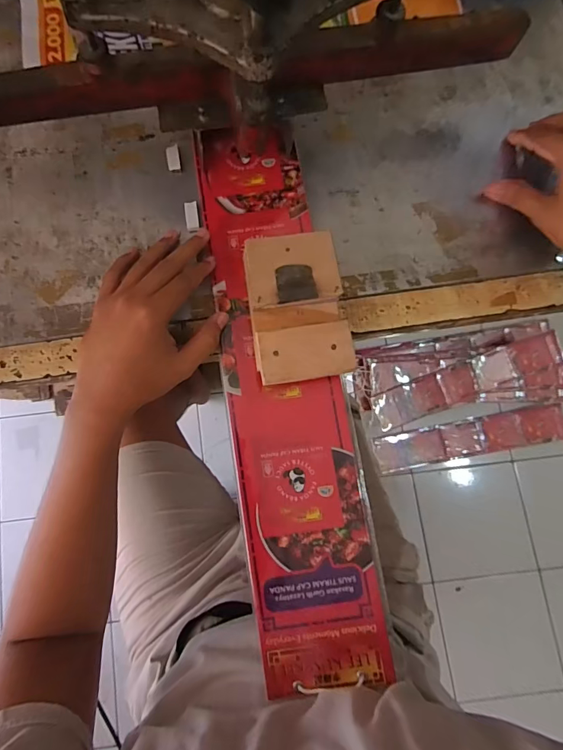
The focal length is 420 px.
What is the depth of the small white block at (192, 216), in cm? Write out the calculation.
Endpoints: (189, 201), (194, 232)
Physical size ≈ 3.0 cm
Size in pixels = sqrt((194 - 189)^2 + (232 - 201)^2) = 31 px
Distance from the camera = focal length * physical size / size in pixels = 420 * 3.0 / 31 = 40.6 cm
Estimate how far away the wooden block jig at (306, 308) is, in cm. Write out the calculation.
Endpoints: (286, 235), (307, 380)
Physical size ≈ 13.0 cm
Size in pixels = sqrt((307 - 286)^2 + (380 - 235)^2) = 147 px
Distance from the camera = focal length * physical size / size in pixels = 420 * 13.0 / 147 = 37.1 cm
